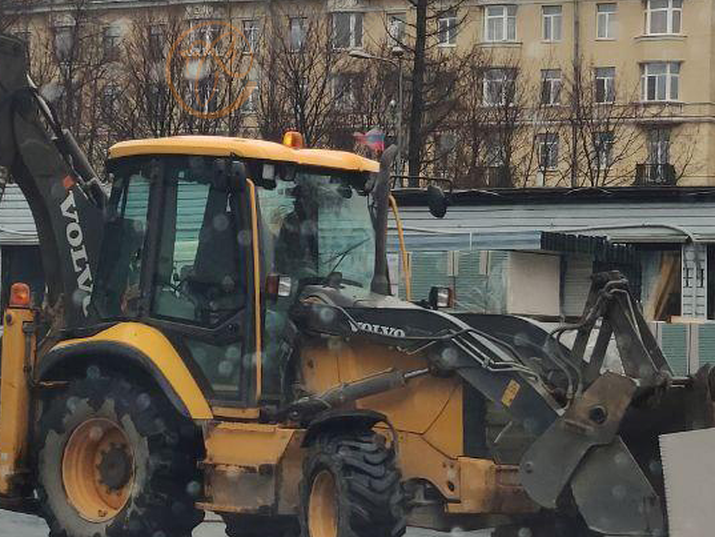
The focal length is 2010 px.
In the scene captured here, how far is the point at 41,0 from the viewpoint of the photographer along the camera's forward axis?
71.6m

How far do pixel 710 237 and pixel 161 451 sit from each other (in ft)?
57.6

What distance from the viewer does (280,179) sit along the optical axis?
14579mm

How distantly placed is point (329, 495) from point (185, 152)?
3.00 m

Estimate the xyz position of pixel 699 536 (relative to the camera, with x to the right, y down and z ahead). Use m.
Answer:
(1.93, 1.51, 11.33)

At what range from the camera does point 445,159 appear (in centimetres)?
5342

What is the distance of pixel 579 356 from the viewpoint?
42.0ft

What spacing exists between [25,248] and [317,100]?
1912cm

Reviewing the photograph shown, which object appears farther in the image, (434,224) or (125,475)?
(434,224)

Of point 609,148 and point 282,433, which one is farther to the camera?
point 609,148

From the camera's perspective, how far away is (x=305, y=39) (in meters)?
54.9

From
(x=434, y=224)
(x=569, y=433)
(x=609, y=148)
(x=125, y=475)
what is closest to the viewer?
(x=569, y=433)

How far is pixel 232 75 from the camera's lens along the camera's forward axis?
159ft

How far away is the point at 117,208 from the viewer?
50.4ft

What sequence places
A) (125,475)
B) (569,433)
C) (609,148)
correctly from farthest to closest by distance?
(609,148)
(125,475)
(569,433)

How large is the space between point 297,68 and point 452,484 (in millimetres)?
40058

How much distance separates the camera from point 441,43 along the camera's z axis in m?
38.6

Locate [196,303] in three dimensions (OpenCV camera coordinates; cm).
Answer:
(-118, 25, 1460)

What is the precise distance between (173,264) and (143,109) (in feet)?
130

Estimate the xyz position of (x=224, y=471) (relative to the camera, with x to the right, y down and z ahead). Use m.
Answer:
(-0.95, 1.44, 14.21)

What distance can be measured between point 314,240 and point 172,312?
3.92 feet

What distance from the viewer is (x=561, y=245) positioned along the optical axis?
28108 mm

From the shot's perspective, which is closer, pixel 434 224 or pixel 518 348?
pixel 518 348
